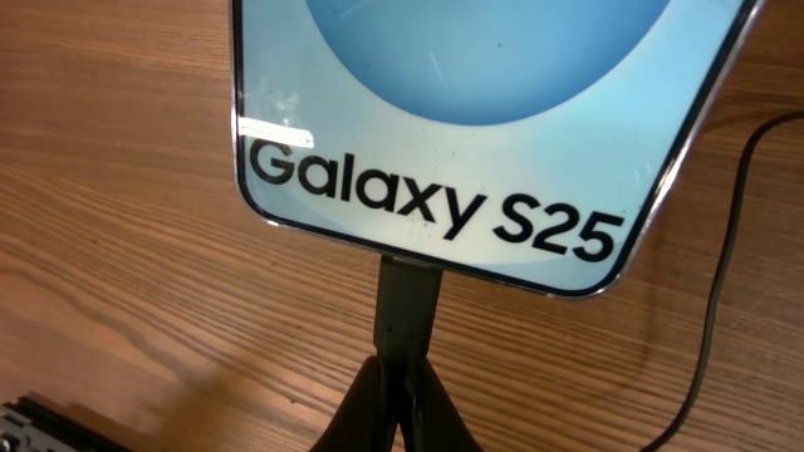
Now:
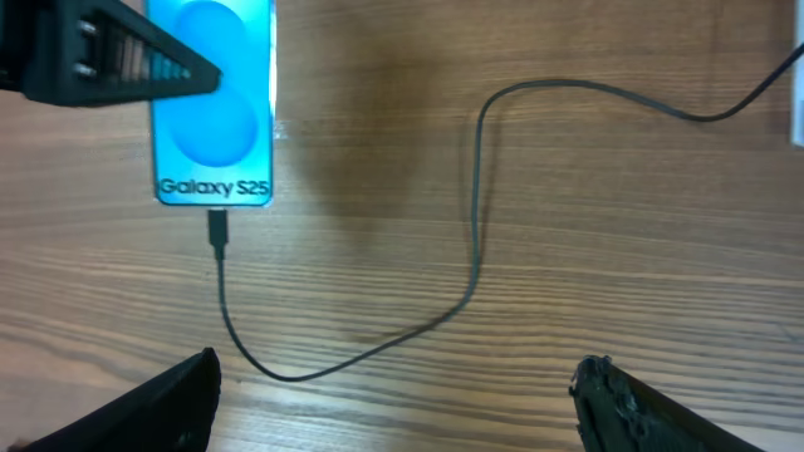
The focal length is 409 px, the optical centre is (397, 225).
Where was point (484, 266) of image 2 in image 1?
[660, 348]
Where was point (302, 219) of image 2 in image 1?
hidden
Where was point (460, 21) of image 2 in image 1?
out of view
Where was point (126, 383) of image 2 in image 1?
[156, 365]
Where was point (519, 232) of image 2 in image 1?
[726, 316]
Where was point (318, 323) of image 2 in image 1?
hidden
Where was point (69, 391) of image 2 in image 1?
[91, 356]
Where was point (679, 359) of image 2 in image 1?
out of view
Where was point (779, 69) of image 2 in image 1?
out of view
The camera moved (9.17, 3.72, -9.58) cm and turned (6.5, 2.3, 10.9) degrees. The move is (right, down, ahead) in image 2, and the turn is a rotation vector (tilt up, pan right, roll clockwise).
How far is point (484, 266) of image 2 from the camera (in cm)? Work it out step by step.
Match in image 1: (660, 348)
Lens distortion: small
With the camera's turn undone = (660, 348) rotated by (-6.5, -2.3, -10.9) degrees = (669, 344)
Disparity in x = 669 - 484 = 185 px
Pixels from centre = 669 - 397 = 272 px
Depth = (focal length · move right - pixels from centre · move ahead) / disparity = (409 · 9.17 - 272 · (-9.58)) / 185 = (3750.53 - (-2605.76)) / 185 = 6356.29 / 185 = 34.4 cm
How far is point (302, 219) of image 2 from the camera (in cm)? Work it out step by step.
Match in image 1: hidden, so can't triangulate
Estimated depth ≈ 38.4 cm
